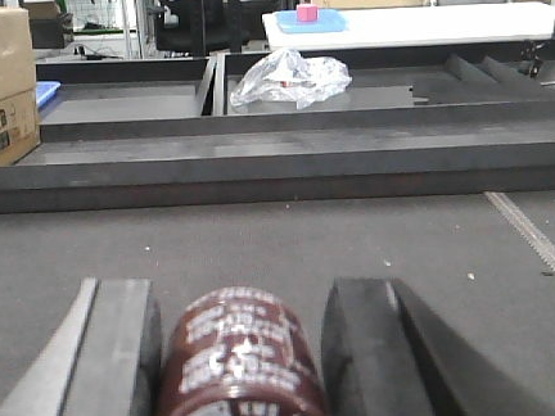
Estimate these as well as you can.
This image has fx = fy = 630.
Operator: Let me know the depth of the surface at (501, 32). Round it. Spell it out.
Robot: seventy-nine inches
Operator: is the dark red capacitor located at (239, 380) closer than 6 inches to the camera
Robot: yes
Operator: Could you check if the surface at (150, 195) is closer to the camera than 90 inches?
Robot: yes
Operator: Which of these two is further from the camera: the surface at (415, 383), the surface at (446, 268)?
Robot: the surface at (446, 268)
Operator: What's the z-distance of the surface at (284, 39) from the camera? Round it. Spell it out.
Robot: seventy-nine inches
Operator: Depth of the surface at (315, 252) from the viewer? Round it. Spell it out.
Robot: thirty-two inches
